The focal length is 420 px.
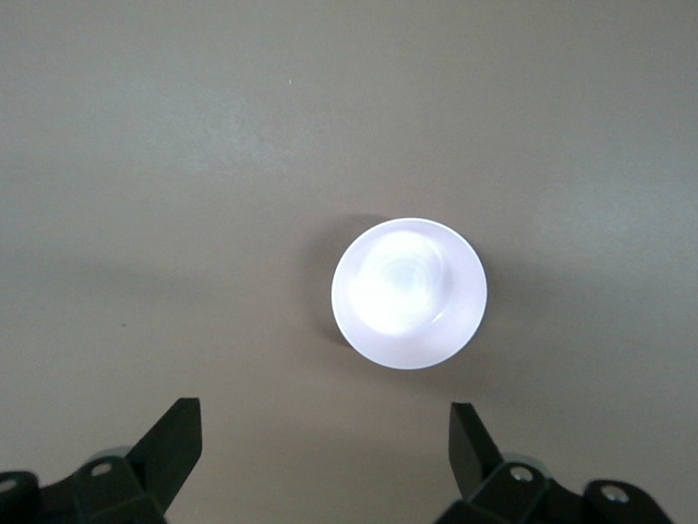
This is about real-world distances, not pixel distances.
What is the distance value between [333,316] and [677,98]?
13.40 inches

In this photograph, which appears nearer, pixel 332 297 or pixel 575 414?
pixel 332 297

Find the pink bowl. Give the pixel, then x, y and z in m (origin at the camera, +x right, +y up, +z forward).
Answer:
(409, 293), at (0.049, -0.023, 0.365)

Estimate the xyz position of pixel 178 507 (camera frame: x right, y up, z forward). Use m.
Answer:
(-0.166, -0.229, 0.399)

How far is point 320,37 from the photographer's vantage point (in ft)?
1.12

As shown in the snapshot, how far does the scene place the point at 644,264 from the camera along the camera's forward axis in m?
0.37

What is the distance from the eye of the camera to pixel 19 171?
357mm

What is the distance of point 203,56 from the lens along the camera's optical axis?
34.4 centimetres

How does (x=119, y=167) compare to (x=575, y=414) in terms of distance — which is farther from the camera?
(x=575, y=414)

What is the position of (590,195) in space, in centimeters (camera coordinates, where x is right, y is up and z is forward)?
(20.3, 6.0, 35.8)

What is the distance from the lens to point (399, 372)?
381 mm

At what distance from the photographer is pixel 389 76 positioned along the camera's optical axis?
34.6 cm

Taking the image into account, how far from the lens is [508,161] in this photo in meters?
0.35

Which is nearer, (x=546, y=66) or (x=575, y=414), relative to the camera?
(x=546, y=66)

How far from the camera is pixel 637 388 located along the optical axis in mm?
381

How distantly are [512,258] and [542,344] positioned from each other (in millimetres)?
84

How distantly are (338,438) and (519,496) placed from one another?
12.32 inches

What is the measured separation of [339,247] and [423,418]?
175mm
